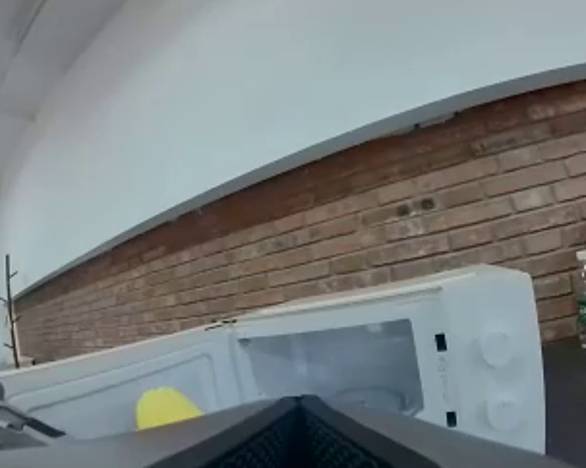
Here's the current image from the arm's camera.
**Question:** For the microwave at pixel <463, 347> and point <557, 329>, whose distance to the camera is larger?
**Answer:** point <557, 329>

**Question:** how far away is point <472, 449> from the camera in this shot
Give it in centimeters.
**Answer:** 5.8 centimeters

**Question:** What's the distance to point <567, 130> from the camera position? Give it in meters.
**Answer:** 0.592 meters

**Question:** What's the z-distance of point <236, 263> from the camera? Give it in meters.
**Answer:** 1.082 meters

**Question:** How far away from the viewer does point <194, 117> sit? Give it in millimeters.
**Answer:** 1073 millimeters

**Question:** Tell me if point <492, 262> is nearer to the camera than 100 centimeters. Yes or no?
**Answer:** yes

